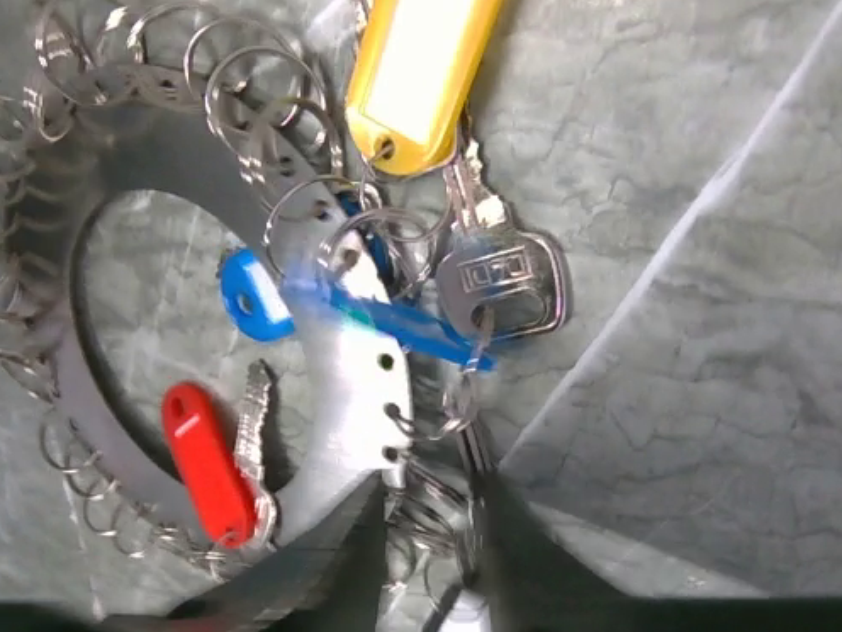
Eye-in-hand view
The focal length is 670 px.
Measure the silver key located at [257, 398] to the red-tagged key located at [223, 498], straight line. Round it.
Approximately 3 centimetres.

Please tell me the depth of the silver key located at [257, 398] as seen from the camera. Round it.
Approximately 18 centimetres.

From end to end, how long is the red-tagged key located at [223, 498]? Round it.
Approximately 5 centimetres.

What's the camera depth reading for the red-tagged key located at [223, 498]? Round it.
Approximately 18 centimetres.

